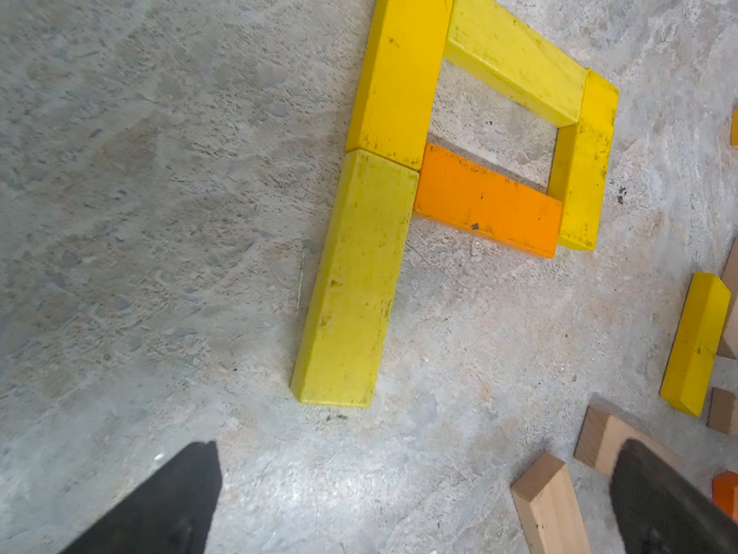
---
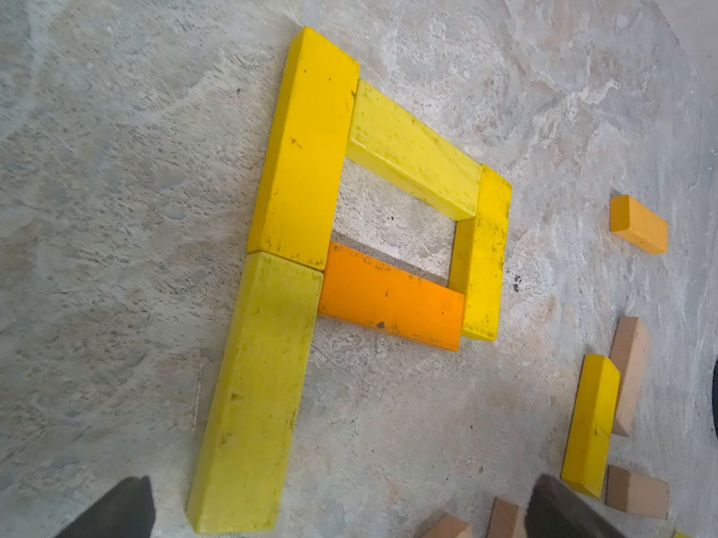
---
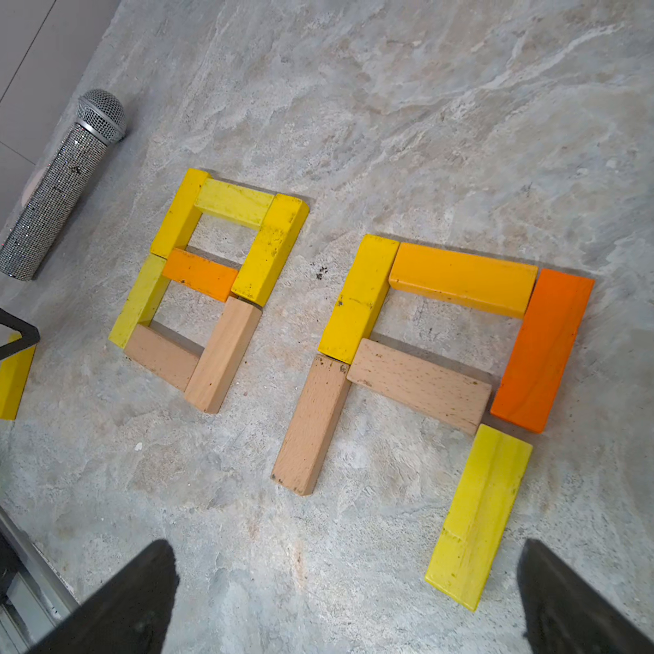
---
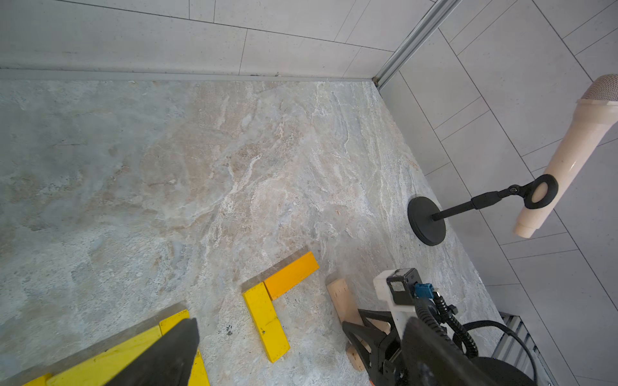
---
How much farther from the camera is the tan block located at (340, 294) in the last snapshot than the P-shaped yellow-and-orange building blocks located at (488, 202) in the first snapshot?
16cm.
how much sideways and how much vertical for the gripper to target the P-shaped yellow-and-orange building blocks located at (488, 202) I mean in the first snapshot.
Right by 3cm, up by 1cm.
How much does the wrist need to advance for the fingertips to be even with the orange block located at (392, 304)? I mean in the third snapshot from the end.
8cm.
